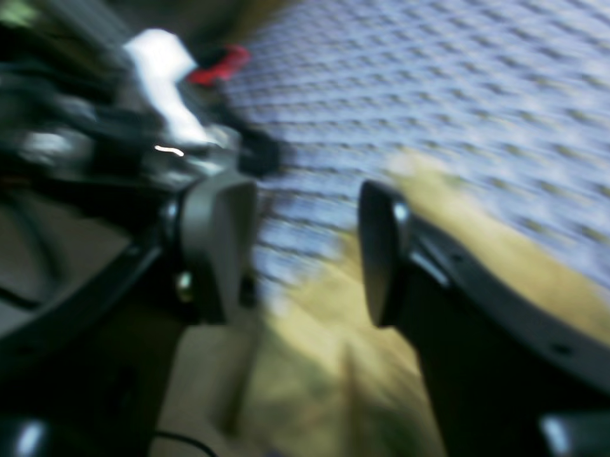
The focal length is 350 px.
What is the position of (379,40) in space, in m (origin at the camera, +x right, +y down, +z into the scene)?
(0.074, -0.186, 0.346)

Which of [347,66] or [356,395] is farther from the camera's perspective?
[347,66]

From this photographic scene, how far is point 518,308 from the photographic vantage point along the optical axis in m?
0.063

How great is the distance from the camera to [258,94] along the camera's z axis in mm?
422

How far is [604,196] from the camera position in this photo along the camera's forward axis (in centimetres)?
19.9

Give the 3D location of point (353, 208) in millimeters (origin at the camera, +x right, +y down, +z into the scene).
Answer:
(40, -16, 287)

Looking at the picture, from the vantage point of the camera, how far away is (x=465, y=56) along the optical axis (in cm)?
28.6

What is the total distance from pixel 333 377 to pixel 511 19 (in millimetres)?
307

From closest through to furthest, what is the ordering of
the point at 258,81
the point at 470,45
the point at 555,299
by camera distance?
the point at 555,299, the point at 470,45, the point at 258,81

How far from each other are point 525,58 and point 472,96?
4.2 cm

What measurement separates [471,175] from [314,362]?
0.565 feet

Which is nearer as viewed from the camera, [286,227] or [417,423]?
[417,423]

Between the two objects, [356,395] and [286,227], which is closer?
[356,395]

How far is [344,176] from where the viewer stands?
1.005 feet

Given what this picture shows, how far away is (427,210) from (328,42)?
0.800ft

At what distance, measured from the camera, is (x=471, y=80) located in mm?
275

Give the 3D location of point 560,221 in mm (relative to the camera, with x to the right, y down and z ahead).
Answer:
(149, -4, 205)

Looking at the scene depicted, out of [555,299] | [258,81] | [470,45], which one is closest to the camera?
[555,299]

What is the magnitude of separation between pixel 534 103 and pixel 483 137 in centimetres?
3.8

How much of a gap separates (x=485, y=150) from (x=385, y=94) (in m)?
0.111

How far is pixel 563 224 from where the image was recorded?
0.204m

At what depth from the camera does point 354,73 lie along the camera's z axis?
1.140 feet

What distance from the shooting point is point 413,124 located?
11.35 inches
